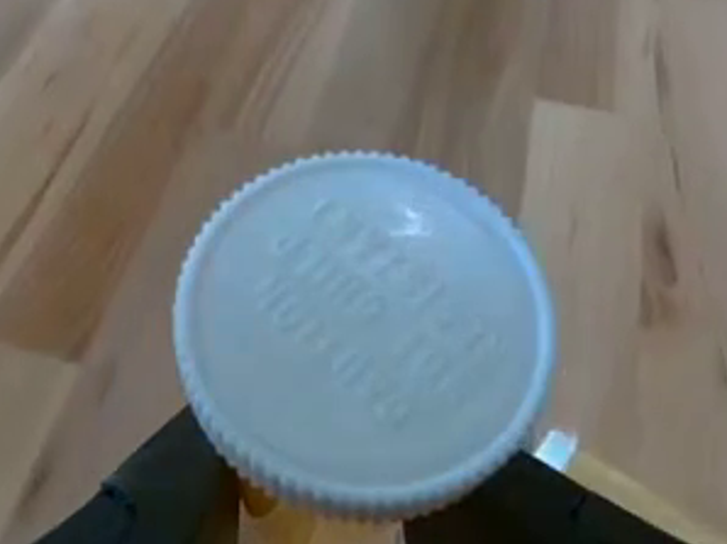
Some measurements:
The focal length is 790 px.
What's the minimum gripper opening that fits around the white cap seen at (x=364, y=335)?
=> 0.032 m.
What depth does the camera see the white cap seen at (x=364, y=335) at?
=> 0.066 m.
